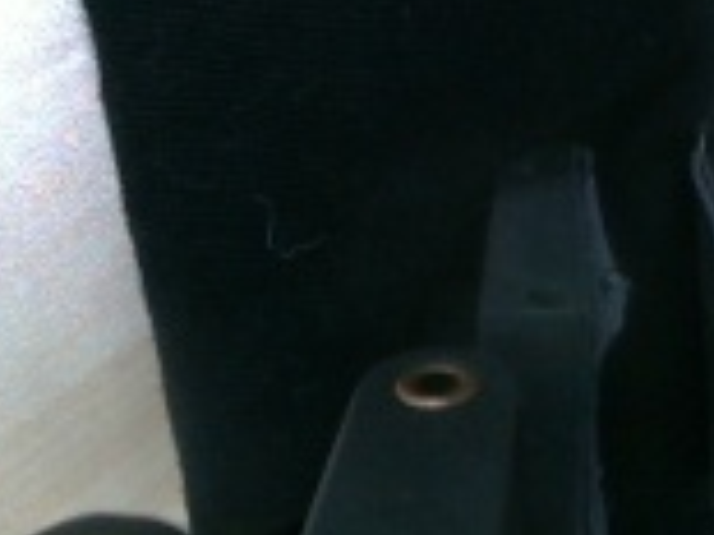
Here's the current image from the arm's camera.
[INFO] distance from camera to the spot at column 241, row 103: 9.8 centimeters.
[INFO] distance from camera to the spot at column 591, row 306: 7.4 centimeters.
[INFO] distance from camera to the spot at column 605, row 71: 9.1 centimeters.
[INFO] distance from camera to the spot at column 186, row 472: 11.9 centimeters.
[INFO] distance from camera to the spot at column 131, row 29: 10.1 centimeters.
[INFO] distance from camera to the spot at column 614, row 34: 9.0 centimeters.
